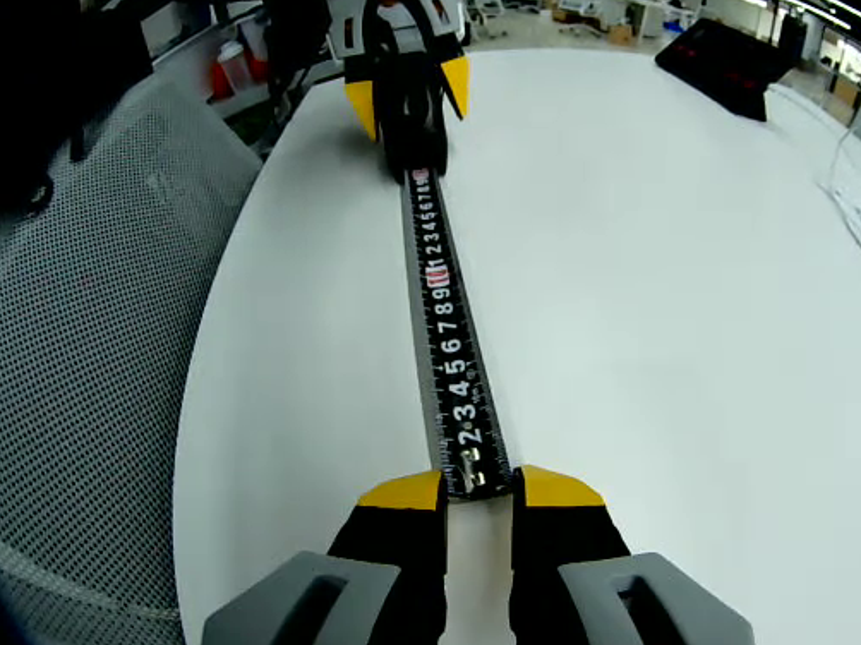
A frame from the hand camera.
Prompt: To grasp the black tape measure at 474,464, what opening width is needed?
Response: 27 mm

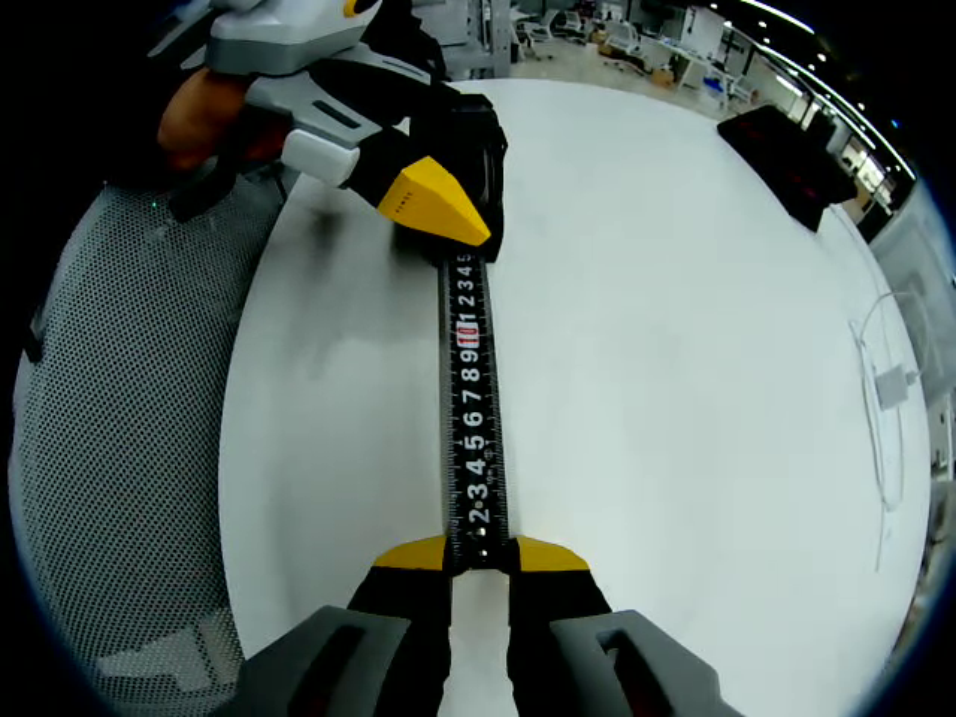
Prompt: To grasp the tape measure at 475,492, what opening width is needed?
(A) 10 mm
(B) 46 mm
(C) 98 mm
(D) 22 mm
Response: D

